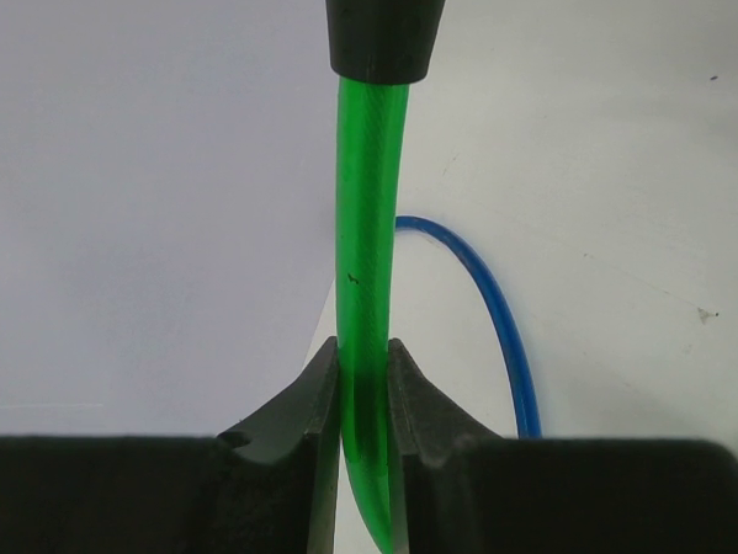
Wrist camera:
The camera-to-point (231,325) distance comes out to 59.8 cm.
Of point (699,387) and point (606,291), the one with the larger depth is point (606,291).
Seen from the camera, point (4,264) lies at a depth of 49.3 cm.
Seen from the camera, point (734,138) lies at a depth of 20.6 cm.
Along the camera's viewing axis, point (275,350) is 63.0 cm out.
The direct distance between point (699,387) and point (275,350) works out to 50.9 cm.
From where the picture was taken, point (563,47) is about 32.1 cm away.
